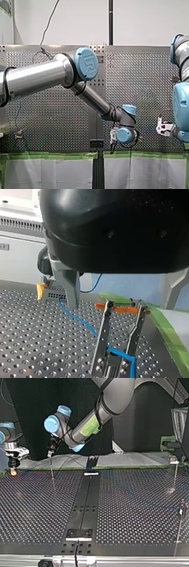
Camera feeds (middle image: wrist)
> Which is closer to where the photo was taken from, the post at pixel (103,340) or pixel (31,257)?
the post at pixel (103,340)
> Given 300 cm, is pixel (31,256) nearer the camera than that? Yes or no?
yes
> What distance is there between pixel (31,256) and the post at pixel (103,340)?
93.7 cm
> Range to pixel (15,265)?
105.3 cm
